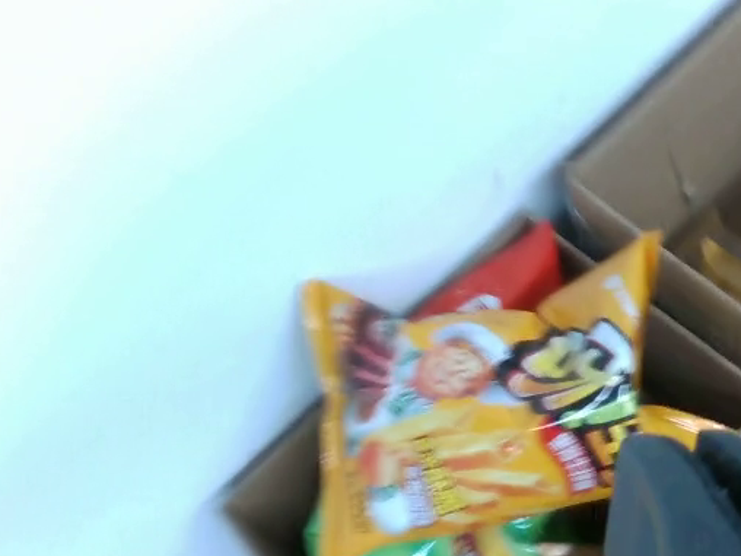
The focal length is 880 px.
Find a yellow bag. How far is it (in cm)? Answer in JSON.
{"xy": [455, 438], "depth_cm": 52.6}
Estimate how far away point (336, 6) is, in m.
0.433
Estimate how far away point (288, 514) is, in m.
0.673
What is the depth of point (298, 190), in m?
0.501
